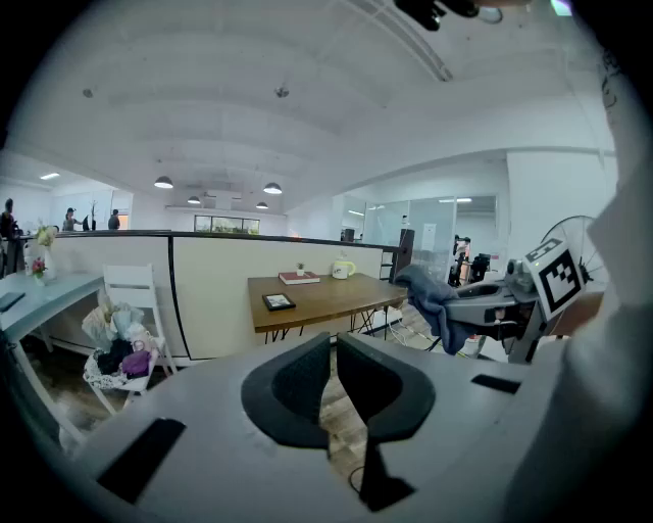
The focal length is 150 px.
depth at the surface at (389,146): 6.6 ft
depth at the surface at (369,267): 5.0 ft
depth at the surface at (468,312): 0.5 ft
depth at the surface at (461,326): 0.5 ft
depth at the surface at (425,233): 11.3 ft
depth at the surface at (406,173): 6.6 ft
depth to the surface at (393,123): 6.2 ft
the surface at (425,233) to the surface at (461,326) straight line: 13.3 ft
